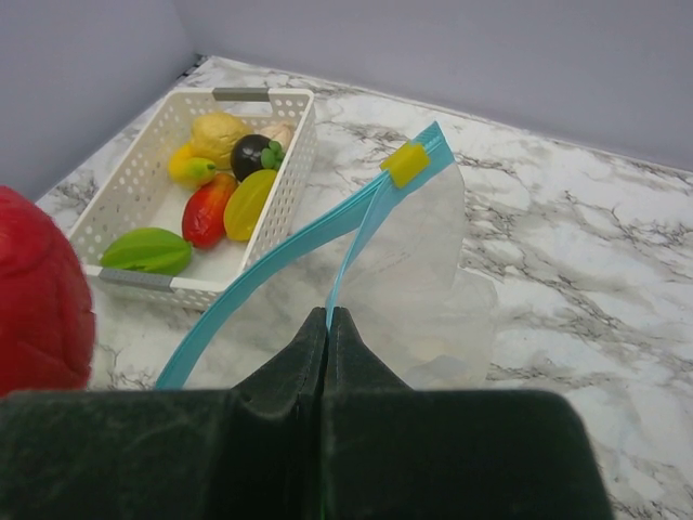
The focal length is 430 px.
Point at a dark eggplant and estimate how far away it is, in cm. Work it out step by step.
Pixel: (253, 154)
Edge pixels: (231, 162), (281, 147)
Size in the image = √((281 − 231)² + (162 − 147)²) = 52 px
Physical size ≈ 6.3 cm
Depth = focal length × physical size ÷ size in the image = 430 × 6.3 ÷ 52 = 52.1 cm
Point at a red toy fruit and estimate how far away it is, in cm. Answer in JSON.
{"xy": [47, 319], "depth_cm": 8.4}
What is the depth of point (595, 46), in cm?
45.0
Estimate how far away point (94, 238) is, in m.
0.469
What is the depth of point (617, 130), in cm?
50.7
